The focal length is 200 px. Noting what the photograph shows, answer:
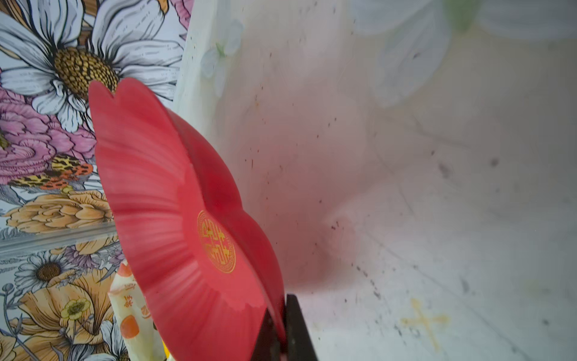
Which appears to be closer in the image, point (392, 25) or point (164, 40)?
point (392, 25)

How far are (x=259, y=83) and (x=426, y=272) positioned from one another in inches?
7.80

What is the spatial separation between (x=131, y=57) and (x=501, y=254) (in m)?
0.489

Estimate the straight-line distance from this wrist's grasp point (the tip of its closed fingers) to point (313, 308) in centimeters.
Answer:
10.5

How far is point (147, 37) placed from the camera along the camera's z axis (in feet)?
1.059

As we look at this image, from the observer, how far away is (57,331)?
61.4cm

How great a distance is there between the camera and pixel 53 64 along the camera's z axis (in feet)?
0.997

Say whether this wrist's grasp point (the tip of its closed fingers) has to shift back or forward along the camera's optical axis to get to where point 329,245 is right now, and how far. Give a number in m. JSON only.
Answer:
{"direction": "forward", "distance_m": 0.066}

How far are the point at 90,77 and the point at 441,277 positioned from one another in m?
0.517

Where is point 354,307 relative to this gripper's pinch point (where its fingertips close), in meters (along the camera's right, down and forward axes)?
(0.054, 0.030, 0.055)

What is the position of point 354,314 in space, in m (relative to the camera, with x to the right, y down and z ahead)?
(0.053, 0.086, 0.150)

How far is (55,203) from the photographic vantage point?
56.7 cm

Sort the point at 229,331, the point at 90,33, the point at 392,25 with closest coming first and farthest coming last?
1. the point at 392,25
2. the point at 229,331
3. the point at 90,33

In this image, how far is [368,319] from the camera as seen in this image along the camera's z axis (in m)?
0.142

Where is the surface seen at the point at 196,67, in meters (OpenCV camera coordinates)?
(-0.136, -0.181, 0.316)

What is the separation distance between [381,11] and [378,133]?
63mm

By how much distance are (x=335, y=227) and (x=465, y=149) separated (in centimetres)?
8.8

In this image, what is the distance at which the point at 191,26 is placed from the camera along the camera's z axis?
30.9 centimetres

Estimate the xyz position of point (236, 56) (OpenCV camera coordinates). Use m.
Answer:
(-0.052, -0.142, 0.228)

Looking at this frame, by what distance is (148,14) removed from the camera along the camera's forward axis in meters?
0.299

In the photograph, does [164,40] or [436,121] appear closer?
[436,121]

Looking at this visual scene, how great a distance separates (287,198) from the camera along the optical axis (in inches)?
7.58

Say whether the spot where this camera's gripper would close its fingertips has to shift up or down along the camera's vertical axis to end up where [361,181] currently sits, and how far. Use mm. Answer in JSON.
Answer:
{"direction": "up", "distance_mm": 56}

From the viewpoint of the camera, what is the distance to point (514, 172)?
0.274 feet

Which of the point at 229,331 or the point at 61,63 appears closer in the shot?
the point at 229,331

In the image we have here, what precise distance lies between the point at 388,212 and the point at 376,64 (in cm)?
8.3

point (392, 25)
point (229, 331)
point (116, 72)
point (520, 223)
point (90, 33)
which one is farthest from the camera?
point (116, 72)
